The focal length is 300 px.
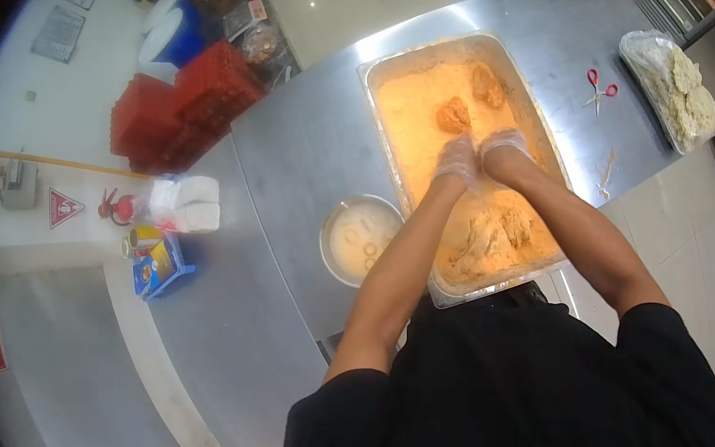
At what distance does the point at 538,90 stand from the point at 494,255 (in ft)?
1.498

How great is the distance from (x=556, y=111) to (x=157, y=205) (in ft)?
3.430

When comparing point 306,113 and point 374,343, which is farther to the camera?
point 306,113

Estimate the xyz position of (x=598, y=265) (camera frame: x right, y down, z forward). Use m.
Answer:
(0.283, 0.046, 0.260)

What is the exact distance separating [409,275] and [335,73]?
2.206 ft

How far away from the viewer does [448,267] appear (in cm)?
58.6

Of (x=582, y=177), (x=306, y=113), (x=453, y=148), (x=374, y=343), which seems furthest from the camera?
(x=306, y=113)

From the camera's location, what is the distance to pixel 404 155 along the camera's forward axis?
25.60 inches

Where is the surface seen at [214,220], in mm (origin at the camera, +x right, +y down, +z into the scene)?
(-431, -16, 811)

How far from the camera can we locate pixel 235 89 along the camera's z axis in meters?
1.212

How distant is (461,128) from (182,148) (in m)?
1.334

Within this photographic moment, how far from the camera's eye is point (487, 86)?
568 millimetres

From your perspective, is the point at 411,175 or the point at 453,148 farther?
the point at 411,175

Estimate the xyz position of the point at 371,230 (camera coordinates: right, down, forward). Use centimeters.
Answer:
(3.0, 1.6, 65.4)

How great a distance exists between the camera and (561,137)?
22.57 inches

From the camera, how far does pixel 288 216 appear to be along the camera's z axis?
77.1 cm

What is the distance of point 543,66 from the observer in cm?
59.0

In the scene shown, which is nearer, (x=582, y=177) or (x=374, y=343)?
(x=374, y=343)

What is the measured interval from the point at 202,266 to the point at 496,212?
2.864 ft

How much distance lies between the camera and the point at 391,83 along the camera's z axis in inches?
24.82

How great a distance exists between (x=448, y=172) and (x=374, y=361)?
0.280 meters

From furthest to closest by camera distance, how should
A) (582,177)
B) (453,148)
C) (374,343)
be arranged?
(582,177)
(453,148)
(374,343)

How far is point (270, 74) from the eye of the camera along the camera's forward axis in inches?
67.11
